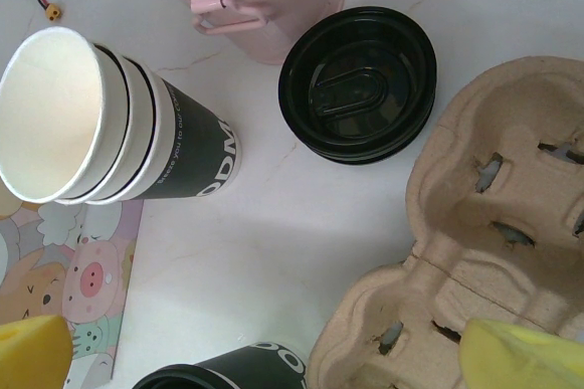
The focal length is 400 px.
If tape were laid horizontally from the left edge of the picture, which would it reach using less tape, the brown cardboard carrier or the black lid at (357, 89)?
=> the black lid
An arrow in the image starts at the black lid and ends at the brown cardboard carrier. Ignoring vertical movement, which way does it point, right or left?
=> right
